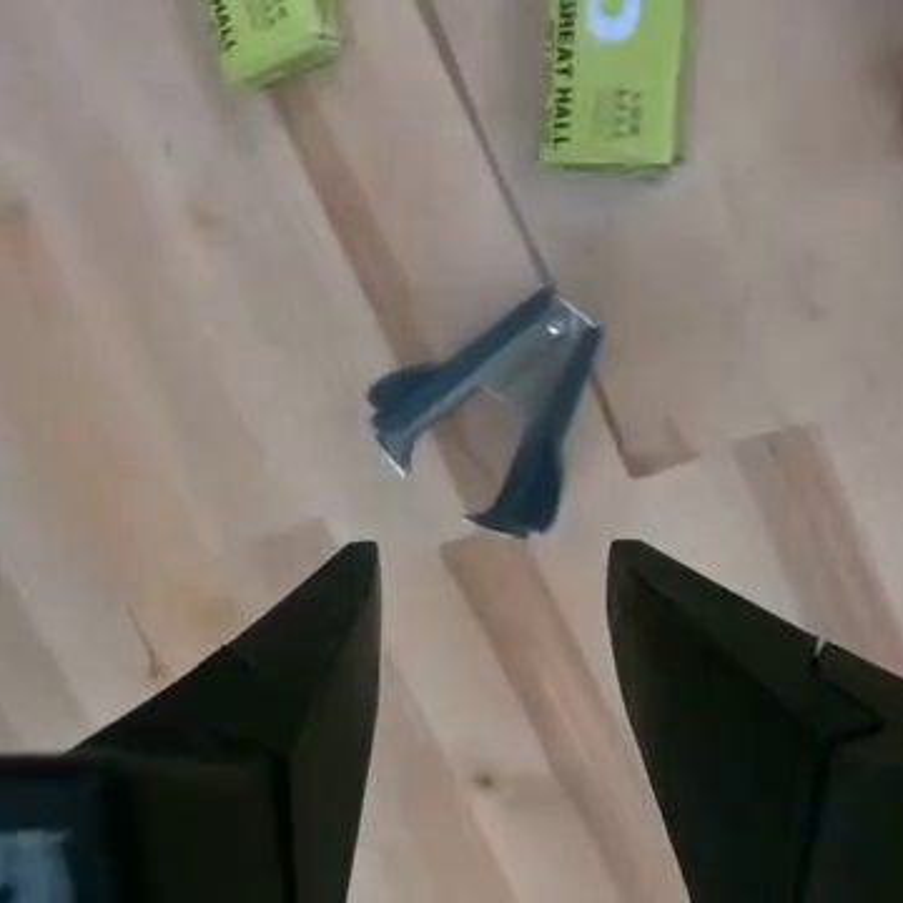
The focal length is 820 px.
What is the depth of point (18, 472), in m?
0.272
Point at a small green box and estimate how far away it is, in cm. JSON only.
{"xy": [615, 41], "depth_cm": 16.1}
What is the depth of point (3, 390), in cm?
26.3
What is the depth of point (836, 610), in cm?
19.5
